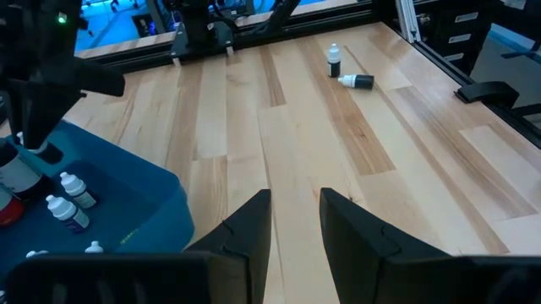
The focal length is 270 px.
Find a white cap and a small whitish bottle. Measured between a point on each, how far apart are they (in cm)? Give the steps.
White cap: at (62, 208), depth: about 26.3 cm
Small whitish bottle: at (73, 185), depth: about 28.7 cm
Gap in the image plane: about 2.1 cm
Depth gap = 28.7 - 26.3 = 2.4 cm
Distance = sqrt(gap in the image plane^2 + depth gap^2) = sqrt(2.1^2 + 2.4^2) = 3.2 cm
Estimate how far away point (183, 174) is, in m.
0.325
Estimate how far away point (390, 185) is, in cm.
27.1
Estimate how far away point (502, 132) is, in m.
0.296
